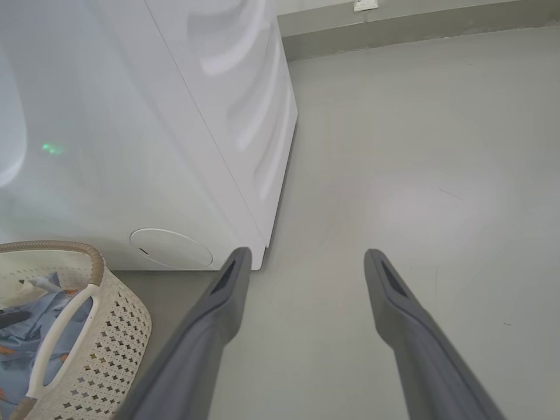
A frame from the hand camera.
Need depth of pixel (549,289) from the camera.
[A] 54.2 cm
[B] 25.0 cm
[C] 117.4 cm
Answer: [B]
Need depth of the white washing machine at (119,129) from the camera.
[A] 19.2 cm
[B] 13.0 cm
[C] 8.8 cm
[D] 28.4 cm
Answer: [A]
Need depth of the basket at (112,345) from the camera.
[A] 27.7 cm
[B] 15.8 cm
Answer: [A]
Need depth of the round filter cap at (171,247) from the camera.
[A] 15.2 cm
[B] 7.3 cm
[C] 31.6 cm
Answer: [C]
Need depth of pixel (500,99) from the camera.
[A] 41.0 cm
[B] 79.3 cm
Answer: [A]
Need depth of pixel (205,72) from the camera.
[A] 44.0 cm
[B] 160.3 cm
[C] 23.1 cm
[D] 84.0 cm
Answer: [C]
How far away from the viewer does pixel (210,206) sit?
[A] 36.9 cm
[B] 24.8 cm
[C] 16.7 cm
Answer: [B]
